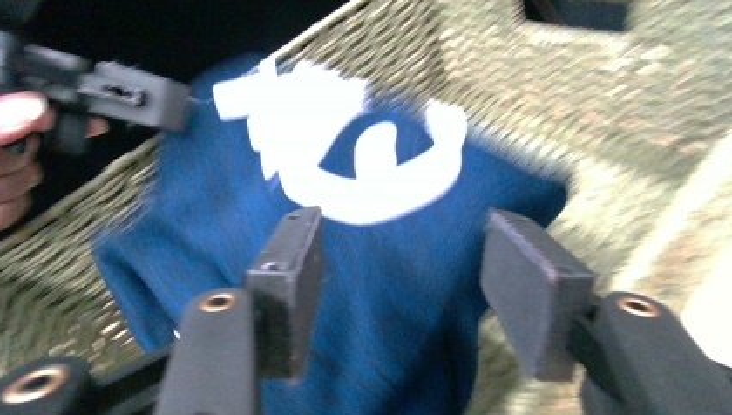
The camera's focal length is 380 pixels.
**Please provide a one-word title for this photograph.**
Laundry

**Is distance camera to point (619,217) smaller than 5.6 in?**
No

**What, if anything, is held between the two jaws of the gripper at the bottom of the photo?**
Nothing clearly gripped

**Need the farther of point (108,211) and point (623,311) from the camera. Reply in plain English.**
Looks like point (108,211).

**Tell me if the basket wall at (539,95) is farther away than point (539,379).**
Yes

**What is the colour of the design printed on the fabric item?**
The design printed on the fabric item is white.

**Can you tell how far point (176,108) is from the camera? Reply in plain English.**
Point (176,108) sits about 7.7 in away.

